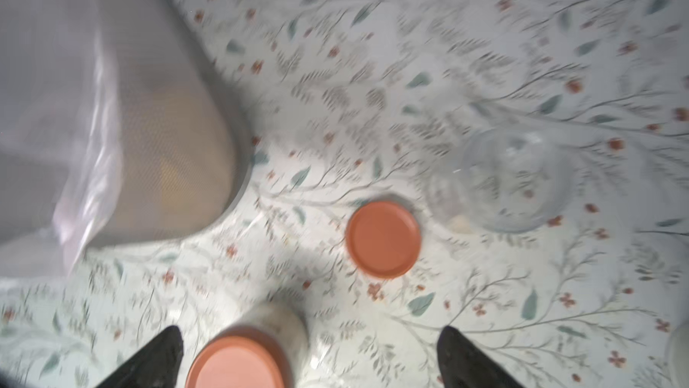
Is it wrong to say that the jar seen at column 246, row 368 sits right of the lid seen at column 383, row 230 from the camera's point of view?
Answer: Yes.
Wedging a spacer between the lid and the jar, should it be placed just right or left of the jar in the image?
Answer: Right.
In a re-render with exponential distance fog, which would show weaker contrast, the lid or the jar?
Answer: The lid.
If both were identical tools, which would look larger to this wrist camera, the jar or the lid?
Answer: The jar.
